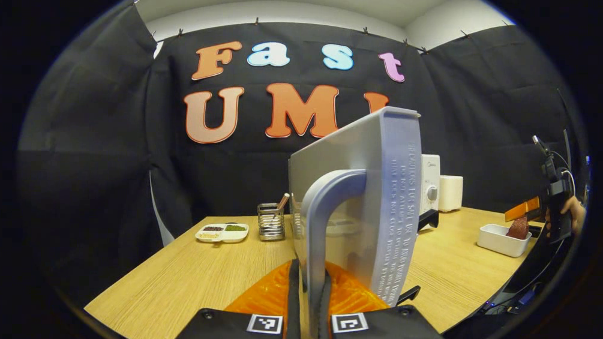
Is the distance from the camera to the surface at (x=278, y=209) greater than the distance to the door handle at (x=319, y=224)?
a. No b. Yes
b.

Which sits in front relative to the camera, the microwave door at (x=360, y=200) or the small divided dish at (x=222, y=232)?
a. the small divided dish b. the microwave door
b.

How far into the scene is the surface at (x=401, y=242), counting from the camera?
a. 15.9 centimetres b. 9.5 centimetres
b.

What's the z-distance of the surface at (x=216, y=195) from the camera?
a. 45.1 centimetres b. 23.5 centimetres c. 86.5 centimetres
c.

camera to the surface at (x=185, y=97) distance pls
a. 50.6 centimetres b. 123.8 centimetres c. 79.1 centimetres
c.

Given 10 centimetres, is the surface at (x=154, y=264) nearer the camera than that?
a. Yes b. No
b.

